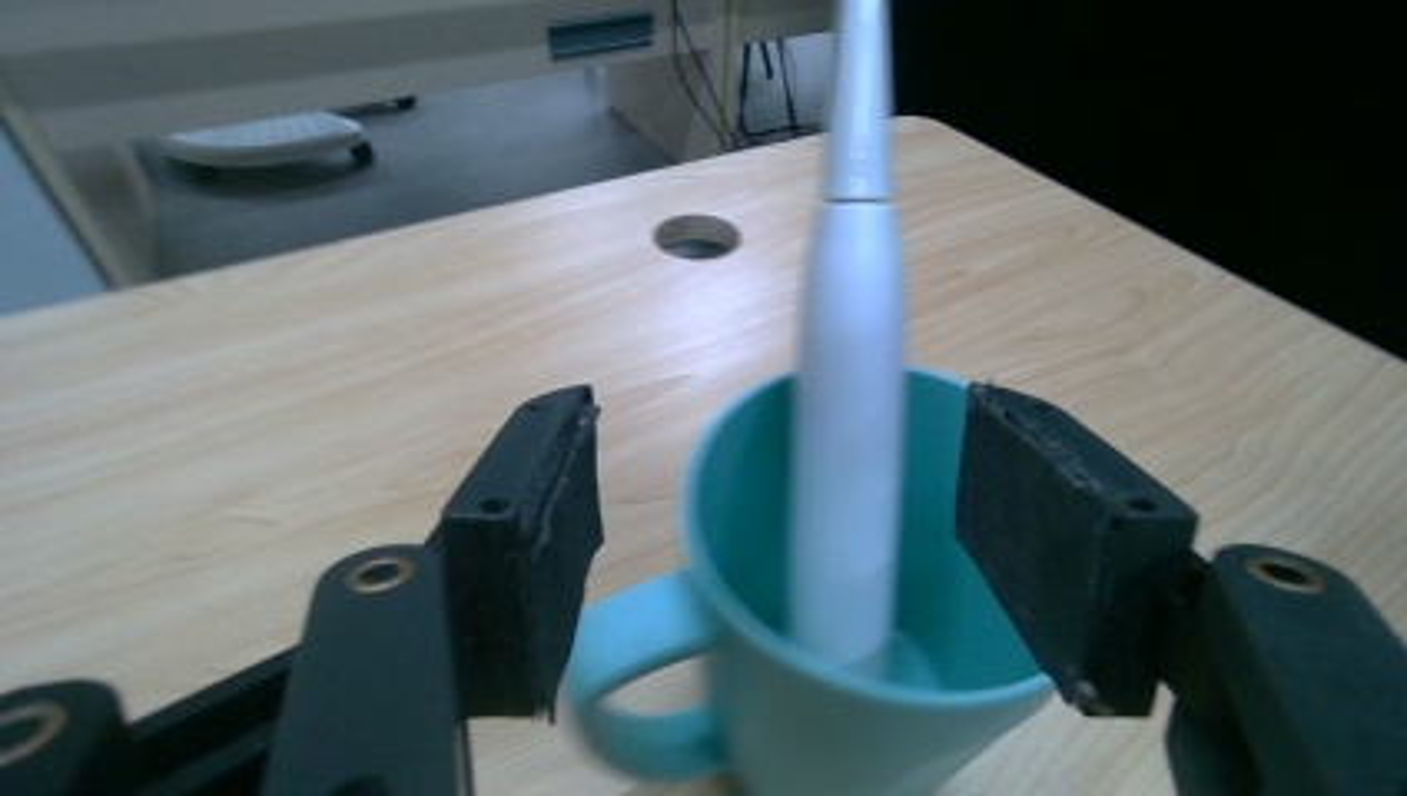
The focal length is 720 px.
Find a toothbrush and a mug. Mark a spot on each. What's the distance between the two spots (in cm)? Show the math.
Toothbrush: pixel (847, 399), depth ≈ 14.8 cm
Mug: pixel (808, 728), depth ≈ 13.3 cm
Gap across the image ≈ 6.2 cm
Depth gap = 14.8 − 13.3 = 1.5 cm
Straight-line distance = √(gap across the image² + depth gap²) = √(6.2² + 1.5²) = 6.4 cm
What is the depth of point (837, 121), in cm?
15.1
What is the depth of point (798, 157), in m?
0.479
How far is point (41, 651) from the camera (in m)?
0.216
